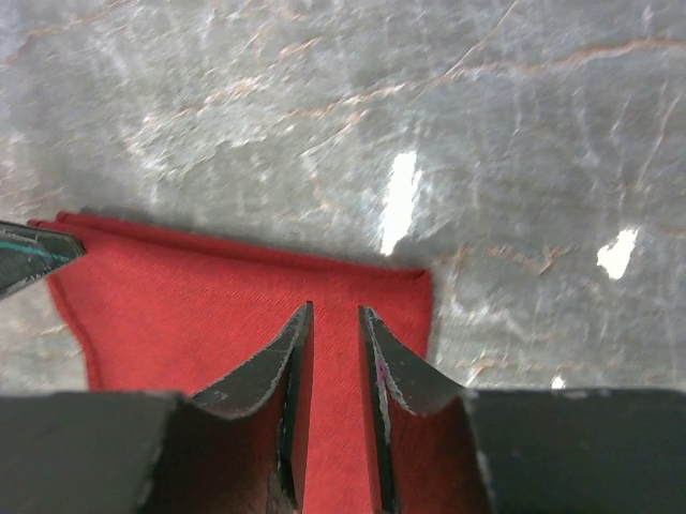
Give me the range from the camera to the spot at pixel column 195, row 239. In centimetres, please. Roughly 22.7 centimetres.
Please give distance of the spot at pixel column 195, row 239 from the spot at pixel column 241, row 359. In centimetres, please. Straight line: 7.2 centimetres.
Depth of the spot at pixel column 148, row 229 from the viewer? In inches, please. That's 9.6 inches.
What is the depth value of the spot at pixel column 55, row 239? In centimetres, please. That's 21.7 centimetres.
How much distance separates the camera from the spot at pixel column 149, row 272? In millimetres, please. It's about 244 millimetres away.
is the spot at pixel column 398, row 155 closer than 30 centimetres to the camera Yes
